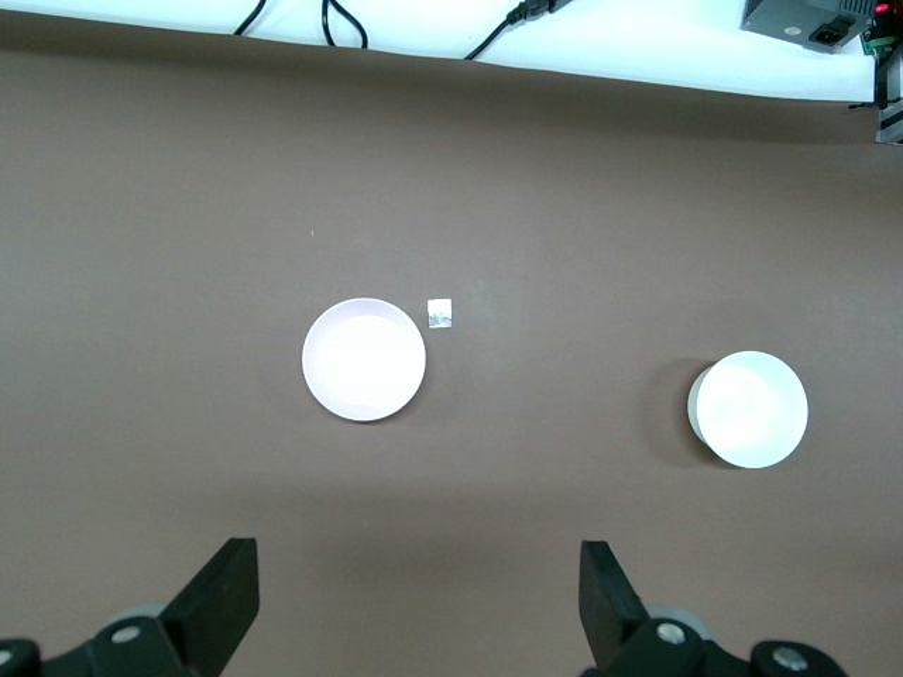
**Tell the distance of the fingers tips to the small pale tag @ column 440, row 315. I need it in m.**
About 0.43 m.

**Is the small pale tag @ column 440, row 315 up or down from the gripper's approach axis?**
Up.

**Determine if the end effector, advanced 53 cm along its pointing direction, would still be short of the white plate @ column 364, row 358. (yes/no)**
No.

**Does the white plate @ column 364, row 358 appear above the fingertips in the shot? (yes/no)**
Yes.

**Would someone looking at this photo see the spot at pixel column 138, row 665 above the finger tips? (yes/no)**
No.

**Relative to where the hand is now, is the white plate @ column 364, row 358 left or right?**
Left.

